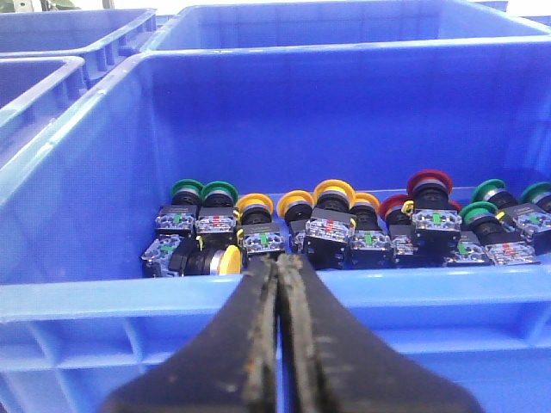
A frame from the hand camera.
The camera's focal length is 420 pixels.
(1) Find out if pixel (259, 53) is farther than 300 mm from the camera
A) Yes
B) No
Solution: A)
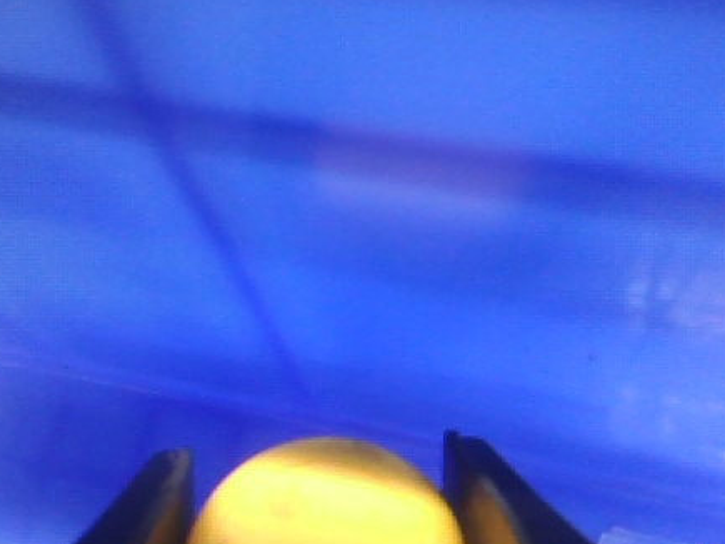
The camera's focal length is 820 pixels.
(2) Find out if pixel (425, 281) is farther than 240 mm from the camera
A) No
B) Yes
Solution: A)
